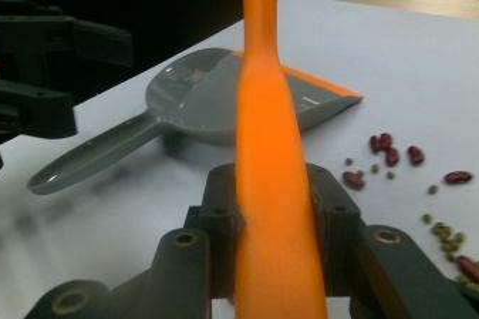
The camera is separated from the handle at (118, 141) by 0.236 meters.
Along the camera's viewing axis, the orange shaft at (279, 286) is 0.069 meters out.
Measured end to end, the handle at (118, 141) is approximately 0.099 meters.
